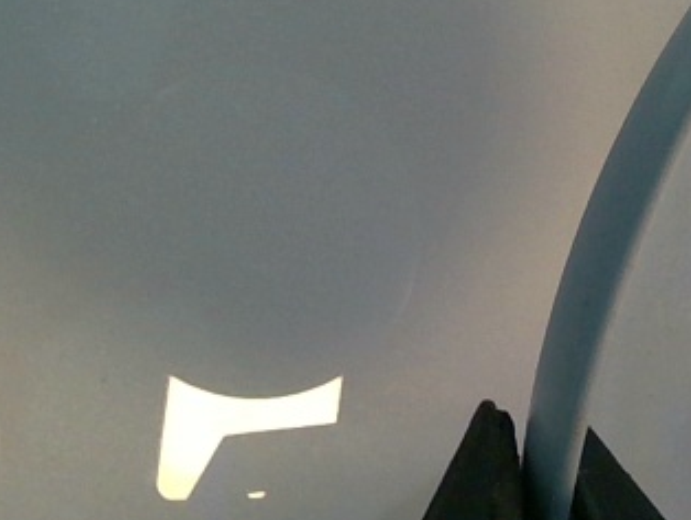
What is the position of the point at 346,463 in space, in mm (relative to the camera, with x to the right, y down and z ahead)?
(1, 70, 306)

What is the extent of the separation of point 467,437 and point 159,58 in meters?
0.212

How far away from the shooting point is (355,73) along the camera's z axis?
0.297 m

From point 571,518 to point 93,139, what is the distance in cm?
22.0

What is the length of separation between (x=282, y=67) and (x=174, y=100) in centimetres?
3.6

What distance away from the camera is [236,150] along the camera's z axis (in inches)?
11.17

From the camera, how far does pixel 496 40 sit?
318mm

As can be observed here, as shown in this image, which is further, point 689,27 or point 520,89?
point 520,89

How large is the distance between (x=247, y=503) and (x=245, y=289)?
70 millimetres

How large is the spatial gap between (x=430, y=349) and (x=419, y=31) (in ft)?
0.367

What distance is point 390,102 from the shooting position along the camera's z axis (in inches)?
11.92

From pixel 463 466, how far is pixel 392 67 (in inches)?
9.21

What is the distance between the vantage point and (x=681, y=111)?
81mm

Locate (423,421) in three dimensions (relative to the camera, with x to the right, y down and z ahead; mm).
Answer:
(29, 58, 315)

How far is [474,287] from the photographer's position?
12.58 inches

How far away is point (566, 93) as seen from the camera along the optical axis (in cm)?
33.0

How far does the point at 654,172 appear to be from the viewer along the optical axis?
0.267 ft

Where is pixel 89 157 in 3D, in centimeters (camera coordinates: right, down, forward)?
(-7.5, -3.0, 26.9)

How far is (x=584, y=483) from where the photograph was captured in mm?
82
